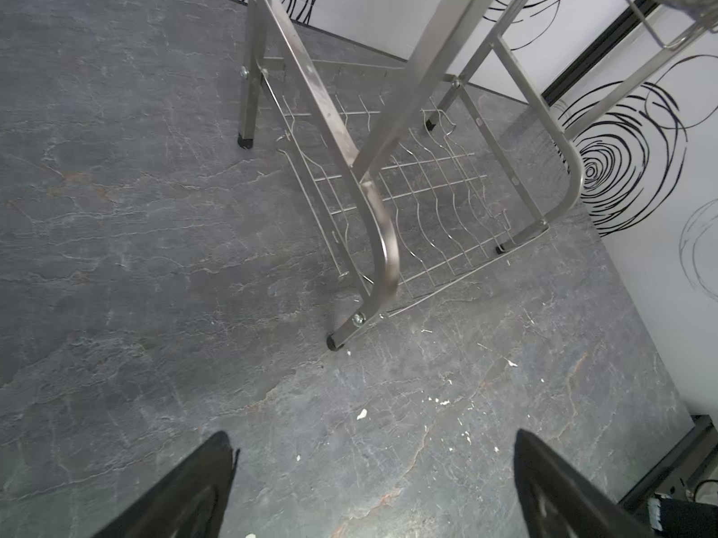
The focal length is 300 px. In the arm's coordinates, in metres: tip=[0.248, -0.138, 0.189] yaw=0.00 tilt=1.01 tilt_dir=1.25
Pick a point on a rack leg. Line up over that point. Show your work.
Rack leg: at (256, 30)
Spot straight below the gripper: (269, 441)
Error right in the picture ≈ -0.068 m
Error up in the picture ≈ 0.271 m
Picture right, in the arm's axes = (cos(yaw), sin(yaw)) = (cos(0.00), sin(0.00)) = (1.000, 0.000)
Picture up, in the arm's axes = (-sin(yaw), cos(yaw)) = (0.000, 1.000)
Move = error right * picture right + error up * picture up = -0.068 * (1.000, 0.000) + 0.271 * (0.000, 1.000) = (-0.068, 0.271) m
Target = tip + move = (0.248, -0.138) + (-0.068, 0.271) = (0.180, 0.133) m
Distance to move = sqrt((-0.068)^2 + 0.271^2) = 0.279 m
Already lined up (within 0.02 m)? 0.279 >= 0.02, so no
